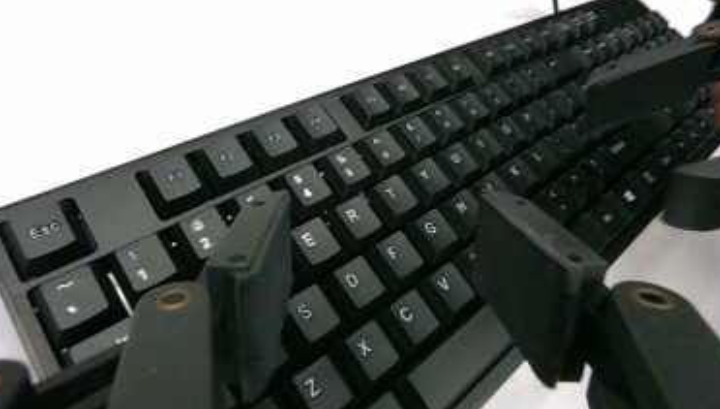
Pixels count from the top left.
**Let me check the distance from point (633, 314) to point (457, 320).
Options: 9.0 centimeters | 16.4 centimeters**
9.0 centimeters

**I want the one farther from the camera, point (403, 177) or point (633, 314).
Options: point (403, 177) | point (633, 314)**
point (403, 177)

**Find the depth of point (688, 53).
Options: 54.0 centimeters | 22.3 centimeters | 14.3 centimeters | 34.7 centimeters**
14.3 centimeters

**At what distance from the camera does point (548, 163) appear?
Options: 4.6 centimeters | 19.6 centimeters | 2.2 centimeters | 9.5 centimeters**
19.6 centimeters

